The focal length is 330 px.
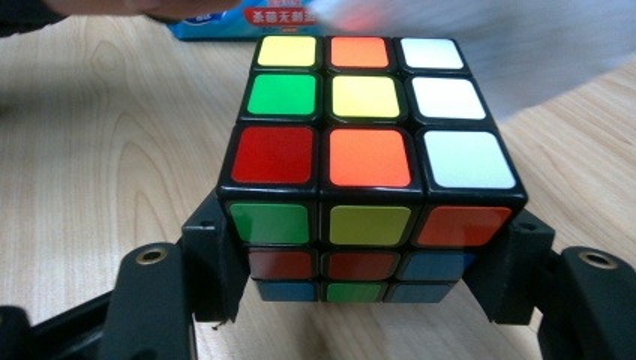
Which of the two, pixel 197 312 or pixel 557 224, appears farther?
pixel 557 224

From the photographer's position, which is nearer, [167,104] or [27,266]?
[27,266]

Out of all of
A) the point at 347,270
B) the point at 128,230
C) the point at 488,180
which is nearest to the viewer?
the point at 488,180

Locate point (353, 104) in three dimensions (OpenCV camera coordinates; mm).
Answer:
(8, -18, 77)

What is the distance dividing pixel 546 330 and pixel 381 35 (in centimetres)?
8.4

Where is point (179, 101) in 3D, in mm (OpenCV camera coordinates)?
(-91, -51, 213)

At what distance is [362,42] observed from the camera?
0.303 ft

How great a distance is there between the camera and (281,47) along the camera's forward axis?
9.0cm

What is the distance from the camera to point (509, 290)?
0.236ft

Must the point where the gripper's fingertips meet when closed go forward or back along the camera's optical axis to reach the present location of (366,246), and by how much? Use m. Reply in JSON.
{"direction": "back", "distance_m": 0.036}

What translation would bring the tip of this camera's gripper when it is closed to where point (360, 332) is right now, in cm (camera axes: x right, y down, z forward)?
(0.8, 5.4, 1.7)

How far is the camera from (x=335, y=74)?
0.276ft

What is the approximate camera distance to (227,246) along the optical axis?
0.230 ft

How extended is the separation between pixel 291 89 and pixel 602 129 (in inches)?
9.44

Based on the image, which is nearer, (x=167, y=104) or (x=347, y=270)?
(x=347, y=270)

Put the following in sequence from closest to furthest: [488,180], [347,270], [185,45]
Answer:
[488,180]
[347,270]
[185,45]

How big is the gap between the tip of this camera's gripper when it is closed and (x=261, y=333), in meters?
0.063

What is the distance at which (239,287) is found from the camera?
3.18 inches

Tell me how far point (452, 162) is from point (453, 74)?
0.029m

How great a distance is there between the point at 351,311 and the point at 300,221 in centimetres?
8.1

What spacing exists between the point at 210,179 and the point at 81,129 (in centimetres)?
9.1

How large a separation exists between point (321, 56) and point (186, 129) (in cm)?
13.5

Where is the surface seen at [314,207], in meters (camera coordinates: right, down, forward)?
(-0.001, 0.006, 0.066)

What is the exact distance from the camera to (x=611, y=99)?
0.239 metres

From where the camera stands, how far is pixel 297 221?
0.229 ft

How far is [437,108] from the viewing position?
0.249 feet

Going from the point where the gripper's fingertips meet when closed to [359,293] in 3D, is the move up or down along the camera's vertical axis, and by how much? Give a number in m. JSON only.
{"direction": "down", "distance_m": 0.027}
